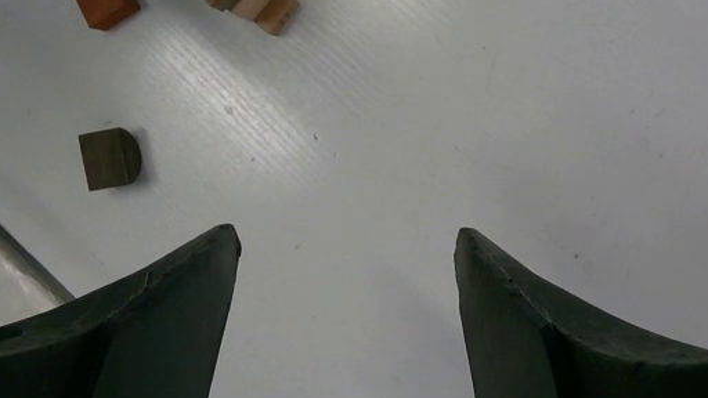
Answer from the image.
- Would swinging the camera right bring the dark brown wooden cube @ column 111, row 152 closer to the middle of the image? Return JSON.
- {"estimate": "no"}
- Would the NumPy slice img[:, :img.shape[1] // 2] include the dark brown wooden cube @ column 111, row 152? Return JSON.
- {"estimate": "yes"}
